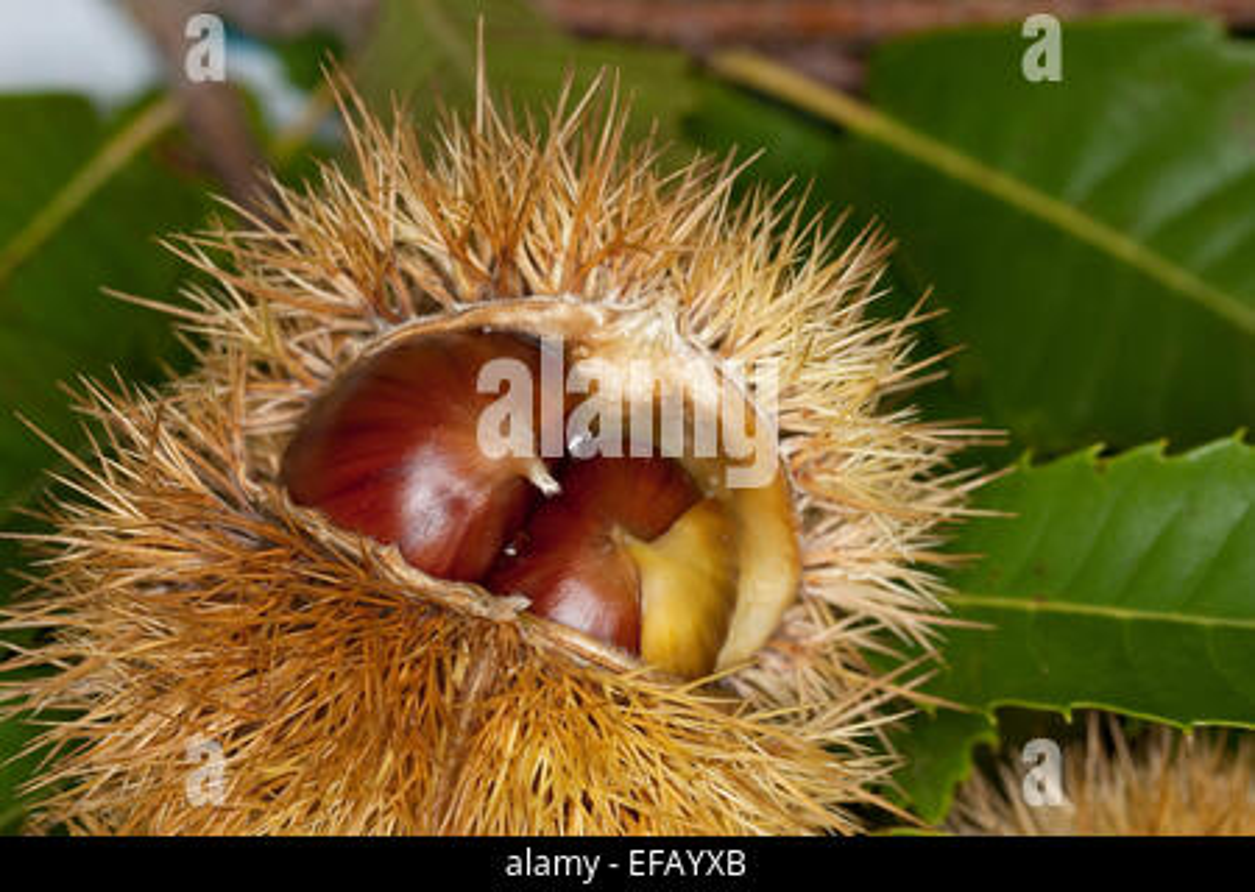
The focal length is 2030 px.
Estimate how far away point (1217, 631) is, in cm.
21.6
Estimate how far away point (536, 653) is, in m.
0.20
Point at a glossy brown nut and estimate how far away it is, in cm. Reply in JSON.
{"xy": [416, 452], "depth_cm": 19.9}
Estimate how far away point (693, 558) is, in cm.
21.0
